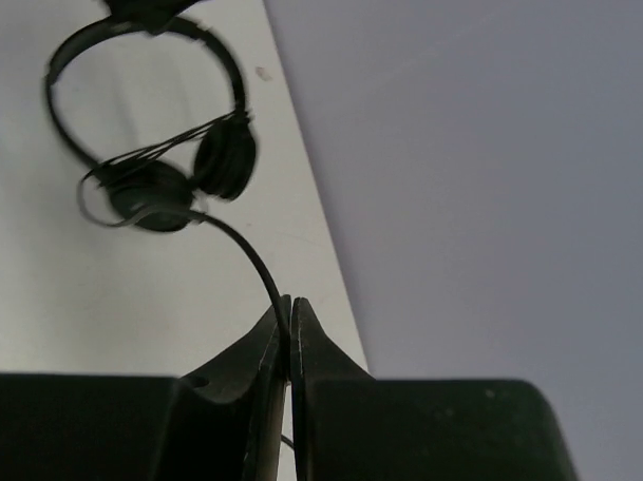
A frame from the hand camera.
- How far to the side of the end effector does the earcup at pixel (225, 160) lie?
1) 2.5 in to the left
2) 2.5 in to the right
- 1
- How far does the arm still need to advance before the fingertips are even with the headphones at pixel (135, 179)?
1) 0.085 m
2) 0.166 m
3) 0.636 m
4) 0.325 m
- 2
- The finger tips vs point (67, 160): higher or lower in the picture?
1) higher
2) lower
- 2
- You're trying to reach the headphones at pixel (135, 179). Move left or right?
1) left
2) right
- 1
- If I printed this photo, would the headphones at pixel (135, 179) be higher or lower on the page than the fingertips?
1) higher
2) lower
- 1
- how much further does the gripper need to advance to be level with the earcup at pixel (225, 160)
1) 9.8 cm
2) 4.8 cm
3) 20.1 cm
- 3
